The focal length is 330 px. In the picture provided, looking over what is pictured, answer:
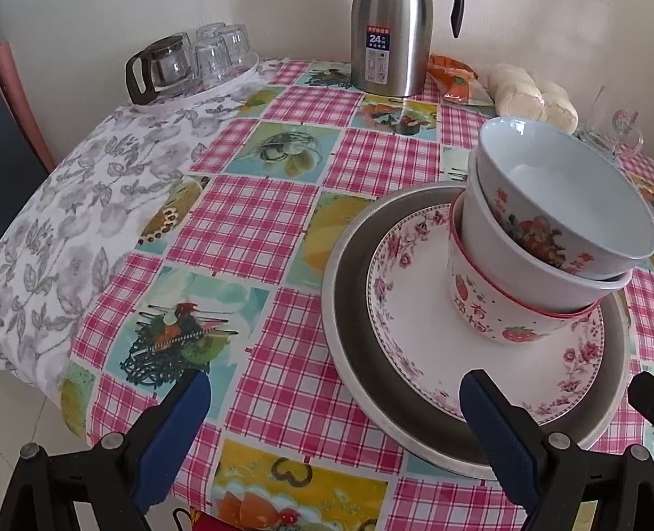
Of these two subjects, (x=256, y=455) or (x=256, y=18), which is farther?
(x=256, y=18)

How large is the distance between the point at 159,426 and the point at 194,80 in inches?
23.34

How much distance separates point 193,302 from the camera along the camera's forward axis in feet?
0.863

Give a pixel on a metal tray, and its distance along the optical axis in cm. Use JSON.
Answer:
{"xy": [356, 343], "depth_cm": 17.8}

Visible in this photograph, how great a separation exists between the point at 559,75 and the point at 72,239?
33.96 inches

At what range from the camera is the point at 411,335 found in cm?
20.5

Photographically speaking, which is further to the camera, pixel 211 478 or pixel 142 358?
pixel 142 358

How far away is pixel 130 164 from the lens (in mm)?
395

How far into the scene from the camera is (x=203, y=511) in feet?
0.549

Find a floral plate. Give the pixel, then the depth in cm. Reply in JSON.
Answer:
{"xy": [420, 311], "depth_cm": 21.8}

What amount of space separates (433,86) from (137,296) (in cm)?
55.3

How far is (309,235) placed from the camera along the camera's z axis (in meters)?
0.300

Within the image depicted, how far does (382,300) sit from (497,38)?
0.589 m

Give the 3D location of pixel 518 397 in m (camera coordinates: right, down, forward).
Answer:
(0.120, 0.082, 0.168)

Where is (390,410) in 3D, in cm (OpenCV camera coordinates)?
(3.2, 7.3, 15.2)

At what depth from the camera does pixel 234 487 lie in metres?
0.177

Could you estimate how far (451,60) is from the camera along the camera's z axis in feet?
1.541

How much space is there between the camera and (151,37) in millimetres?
596
